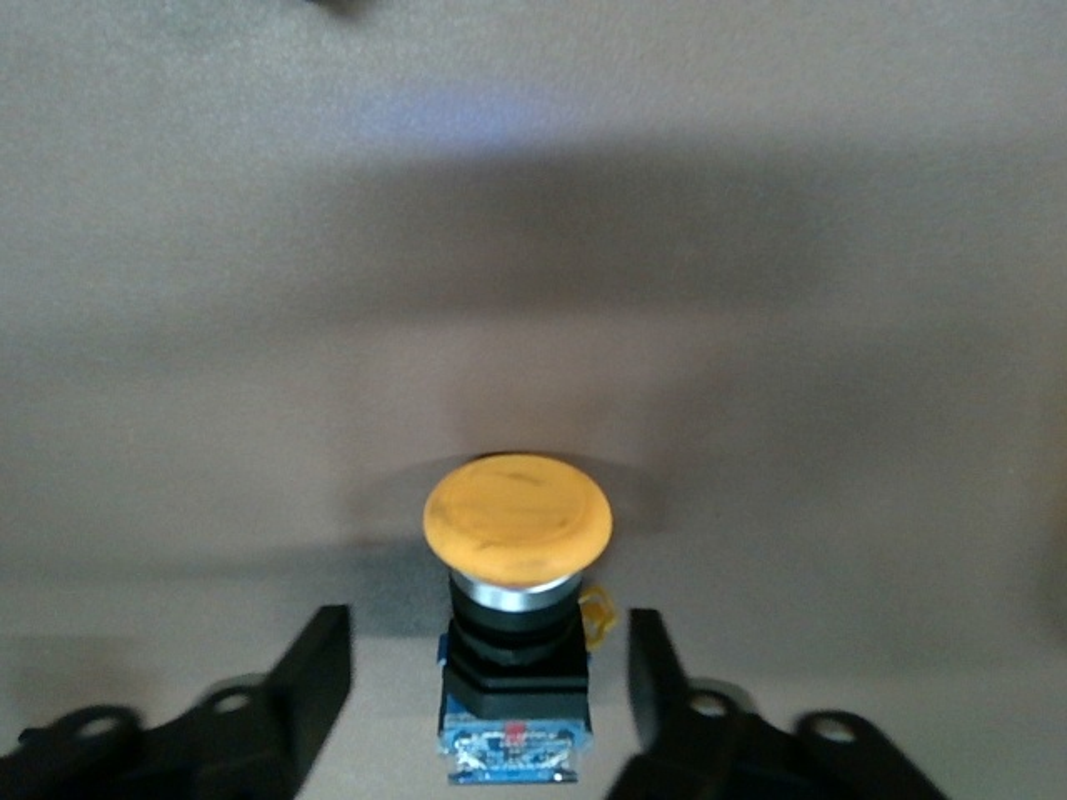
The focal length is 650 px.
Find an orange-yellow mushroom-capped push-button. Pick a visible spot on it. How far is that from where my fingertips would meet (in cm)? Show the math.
Where the fingertips would meet: at (495, 637), depth: about 16.4 cm
Orange-yellow mushroom-capped push-button: at (517, 520), depth: about 12.1 cm
Forward = object depth - fingertip depth = 12.1 - 16.4 = -4.3 cm
Right of the fingertips: about 0.7 cm
Down from the fingertips: about -3.8 cm
Distance = sqrt(forward^2 + right^2 + down^2) = sqrt((-4.3)^2 + 0.7^2 + (-3.8)^2) = 5.8 cm
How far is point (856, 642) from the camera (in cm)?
17.3
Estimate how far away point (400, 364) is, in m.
0.137
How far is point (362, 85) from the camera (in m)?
0.116
